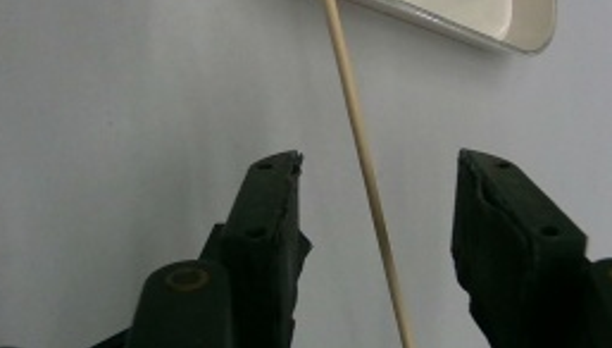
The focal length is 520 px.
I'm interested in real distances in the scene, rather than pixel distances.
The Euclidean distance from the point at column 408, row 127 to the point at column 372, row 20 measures 39 mm.
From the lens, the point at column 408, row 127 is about 179 mm away.
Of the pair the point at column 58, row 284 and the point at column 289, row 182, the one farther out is the point at column 58, row 284.
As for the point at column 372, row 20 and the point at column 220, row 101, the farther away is the point at column 372, row 20.
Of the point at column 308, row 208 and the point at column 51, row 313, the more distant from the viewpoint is the point at column 308, row 208.
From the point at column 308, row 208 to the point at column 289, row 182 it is 62 mm.
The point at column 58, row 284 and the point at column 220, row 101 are 57 mm apart.
